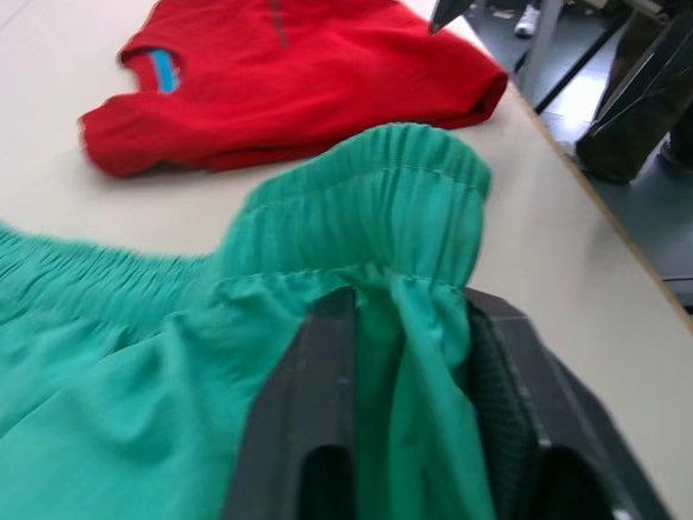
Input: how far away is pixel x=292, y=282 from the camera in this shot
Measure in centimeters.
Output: 11.1 cm
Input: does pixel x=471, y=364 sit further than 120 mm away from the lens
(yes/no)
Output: no
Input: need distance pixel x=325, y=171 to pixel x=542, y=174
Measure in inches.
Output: 7.4 in
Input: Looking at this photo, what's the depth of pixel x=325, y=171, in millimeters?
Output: 109 mm
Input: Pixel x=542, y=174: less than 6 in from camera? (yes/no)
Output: no
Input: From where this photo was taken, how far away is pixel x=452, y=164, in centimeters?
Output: 9.2 cm
